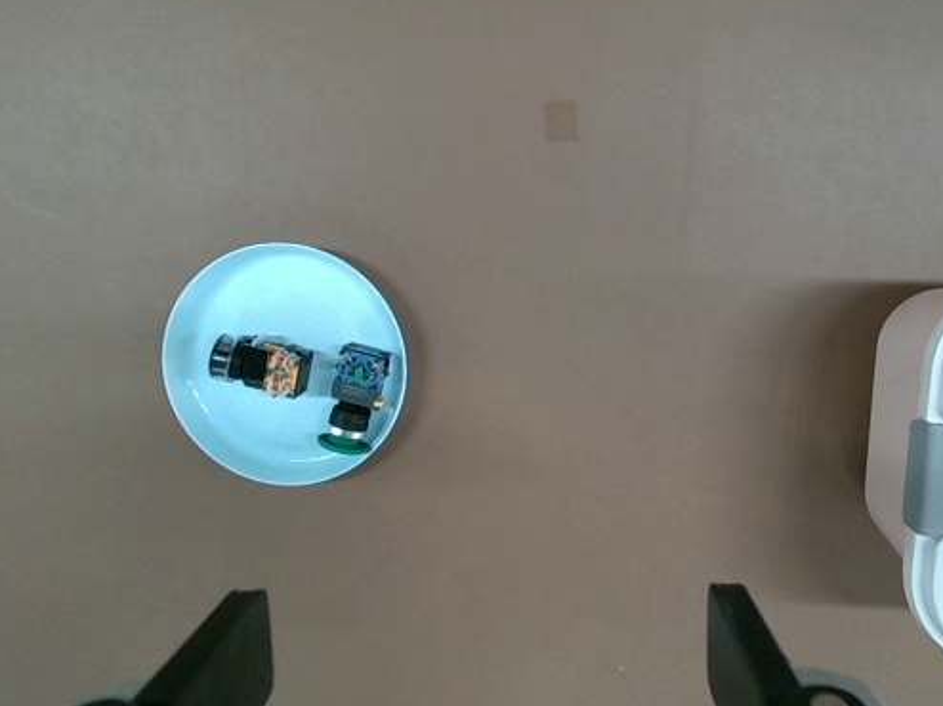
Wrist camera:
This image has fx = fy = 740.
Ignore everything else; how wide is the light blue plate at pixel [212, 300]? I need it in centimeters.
about 18.7 centimeters
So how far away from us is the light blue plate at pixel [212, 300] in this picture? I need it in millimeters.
about 564 millimeters
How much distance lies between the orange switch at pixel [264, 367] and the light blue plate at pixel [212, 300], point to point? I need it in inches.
about 2.9 inches
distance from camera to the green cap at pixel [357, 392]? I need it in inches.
about 21.3 inches
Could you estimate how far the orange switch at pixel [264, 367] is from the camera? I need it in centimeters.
about 53.9 centimeters
